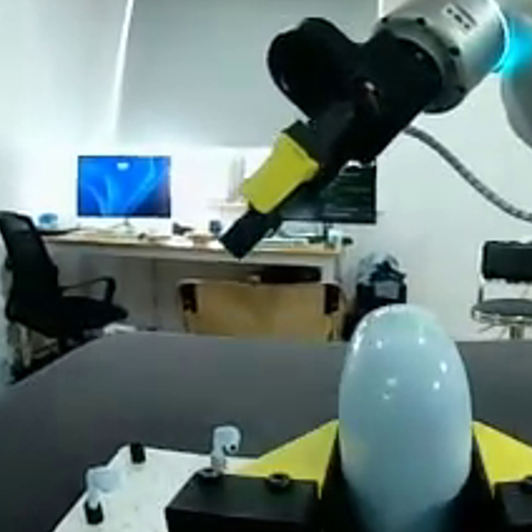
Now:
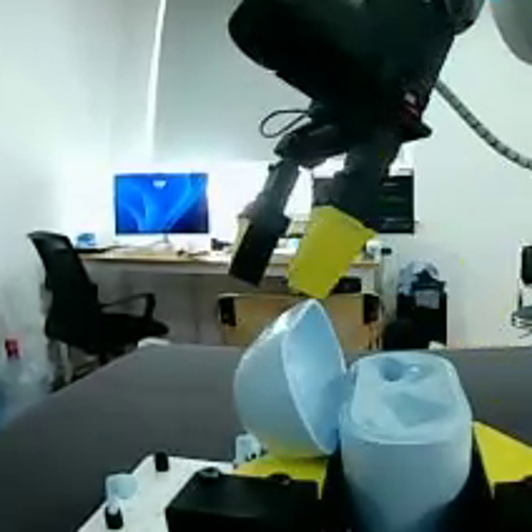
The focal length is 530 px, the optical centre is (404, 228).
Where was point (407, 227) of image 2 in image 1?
[369, 217]
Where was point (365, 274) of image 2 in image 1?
[325, 264]
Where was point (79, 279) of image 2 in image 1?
[40, 261]
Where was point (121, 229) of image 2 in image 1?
[83, 211]
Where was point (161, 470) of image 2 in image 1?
[138, 462]
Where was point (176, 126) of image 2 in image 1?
[142, 107]
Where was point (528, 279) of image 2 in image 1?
[489, 274]
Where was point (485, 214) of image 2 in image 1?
[447, 207]
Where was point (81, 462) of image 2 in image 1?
[58, 454]
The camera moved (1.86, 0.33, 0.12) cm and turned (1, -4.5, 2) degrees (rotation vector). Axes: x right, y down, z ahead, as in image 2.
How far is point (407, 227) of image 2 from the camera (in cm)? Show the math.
Match in image 1: (369, 217)
Lens distortion: small
Corrected for the turn = (369, 217) rotated by (-1, 4.5, -2) degrees = (410, 227)
Parallax in x = 410 - 407 = 3 px, too small to triangulate
Depth by eye ~ 271.8 cm
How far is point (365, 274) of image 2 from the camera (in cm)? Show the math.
Match in image 1: (325, 264)
Lens distortion: small
Corrected for the turn = (325, 264) rotated by (-1, 4.5, -2) degrees = (369, 275)
Parallax in x = 369 - 365 = 4 px, too small to triangulate
Depth by eye ~ 238.9 cm
